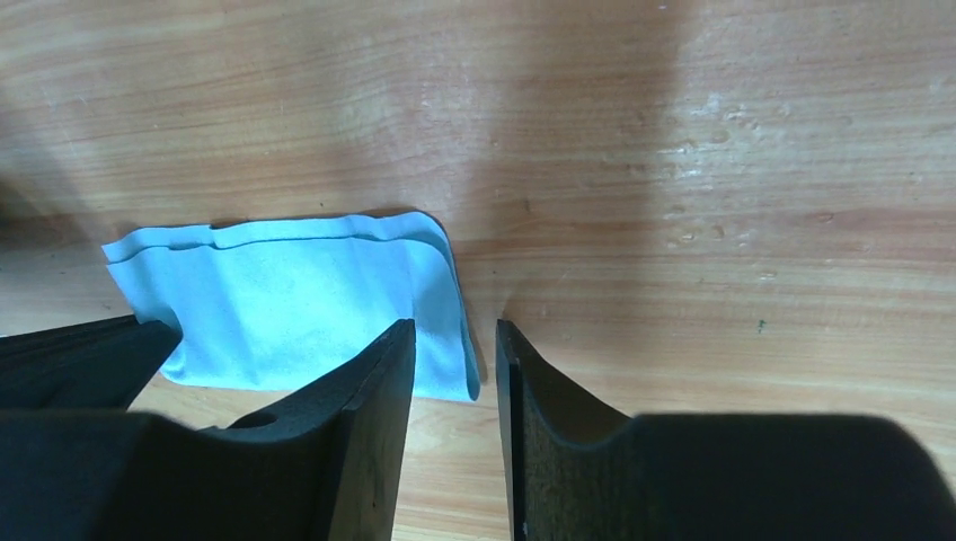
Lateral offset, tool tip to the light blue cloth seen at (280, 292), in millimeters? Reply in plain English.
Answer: In the left-right direction, the light blue cloth seen at (280, 292) is displaced from the claw by 60 millimeters to the left.
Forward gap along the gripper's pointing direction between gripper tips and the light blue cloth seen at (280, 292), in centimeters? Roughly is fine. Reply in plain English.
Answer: The light blue cloth seen at (280, 292) lies ahead of the gripper tips, along the gripper axis, by 2 centimeters.
